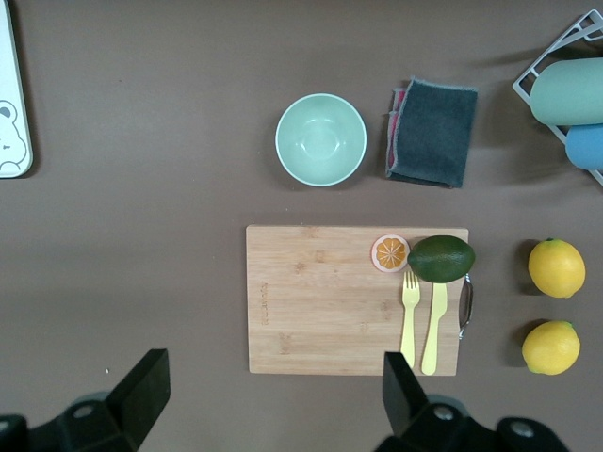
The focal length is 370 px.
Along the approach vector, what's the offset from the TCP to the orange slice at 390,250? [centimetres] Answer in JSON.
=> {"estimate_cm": 37.7}
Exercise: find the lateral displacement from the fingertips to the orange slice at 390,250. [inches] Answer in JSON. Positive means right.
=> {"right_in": 5.6}
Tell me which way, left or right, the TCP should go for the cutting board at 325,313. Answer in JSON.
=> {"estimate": "right"}
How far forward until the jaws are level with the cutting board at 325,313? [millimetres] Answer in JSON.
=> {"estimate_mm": 389}
